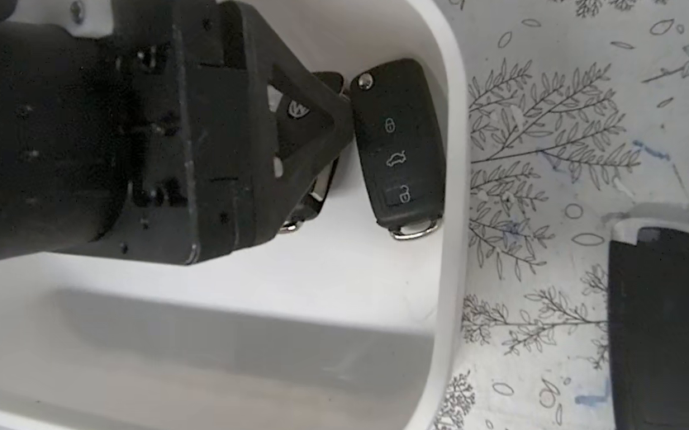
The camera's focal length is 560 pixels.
**Question:** How far is the surface at 247,61 from where the picture was taken in cm? Reply in plain English.
**Answer:** Approximately 16.2 cm.

**Question:** How far does the surface at 473,79 lie from the point of view of this shot in cm? Reply in plain English.
**Answer:** Roughly 23.1 cm from the viewpoint.

**Question:** In terms of depth, which comes first from the camera: the surface at 191,96 or the surface at 528,198? Reply in plain English.
**Answer:** The surface at 191,96 is closest.

**Question:** What's the front-to-back distance from the surface at 417,117 to the surface at 160,328, relative to the camera in cm? Reply in plain English.
**Answer:** I'd say 6.3 cm.

**Question:** I want to know how far the surface at 81,219 is from the camera. Report lengths in cm. Reply in plain English.
**Answer:** It's 15.2 cm away.

**Question:** Report the point-to-point distance between the surface at 160,328 and the surface at 473,79. Report lengths in cm. Reply in plain English.
**Answer:** About 18.5 cm apart.

**Question:** The surface at 81,219 is how far from the surface at 417,117 in cm? Reply in plain English.
**Answer:** About 12.4 cm apart.

